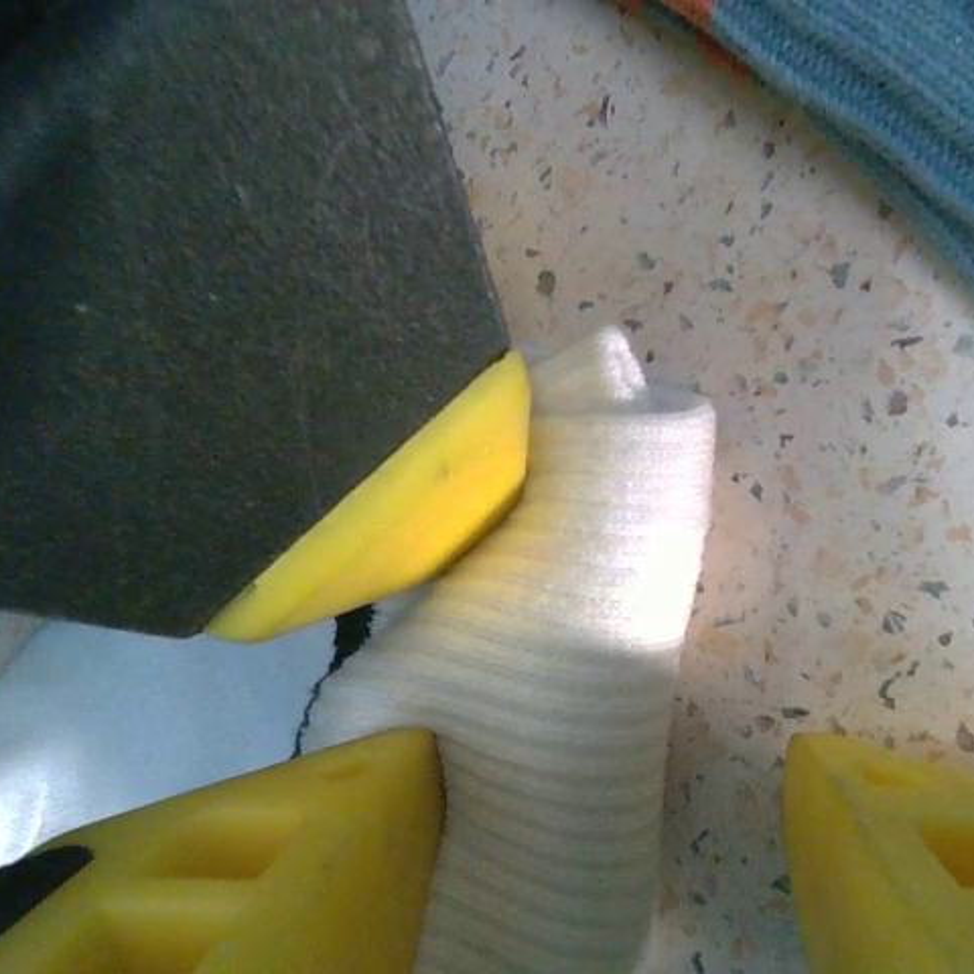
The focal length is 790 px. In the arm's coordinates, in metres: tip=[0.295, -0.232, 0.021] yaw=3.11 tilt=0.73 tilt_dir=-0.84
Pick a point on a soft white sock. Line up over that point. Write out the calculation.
Soft white sock: at (538, 658)
Going straight down, the gripper lands at: (609, 776)
Offset right in the image ~ -0.004 m
Offset up in the image ~ 0.015 m
Image right, in the arm's axes = (cos(yaw), sin(yaw)) = (cos(3.11), sin(3.11)) = (-1.000, 0.032)
Image up, in the arm's axes = (-sin(yaw), cos(yaw)) = (-0.032, -1.000)
Move = offset right * image right + offset up * image up = -0.004 * (-1.000, 0.032) + 0.015 * (-0.032, -1.000) = (0.004, -0.015) m
Goal = tip + move = (0.295, -0.232) + (0.004, -0.015) = (0.299, -0.247) m
Distance to move = sqrt(0.004**2 + (-0.015)**2) = 0.016 m
Lined up before the move (within 0.02 m)? 0.016 < 0.02, so yes
